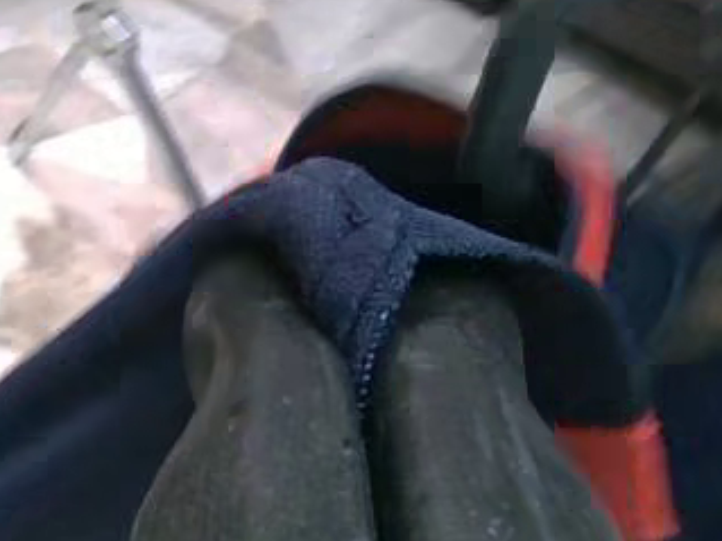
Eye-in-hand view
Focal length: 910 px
**Question:** Need to know if the surface at x=96, y=250 is further from the camera than the surface at x=277, y=225.
**Answer:** yes

**Question:** I'd like the distance from the camera to the surface at x=564, y=467. Report lengths in mm.
**Answer:** 66mm

**Question:** Where along the depth axis is the surface at x=394, y=238, counting from the camera in mm?
**Answer:** 79mm

**Question:** Depth reading at the surface at x=7, y=82 in mm?
**Answer:** 1302mm

**Question:** what is distance of the surface at x=598, y=524 to the camera
Report lengths in mm.
**Answer:** 64mm

**Question:** distance camera the surface at x=290, y=442
Report lengths in mm.
**Answer:** 62mm

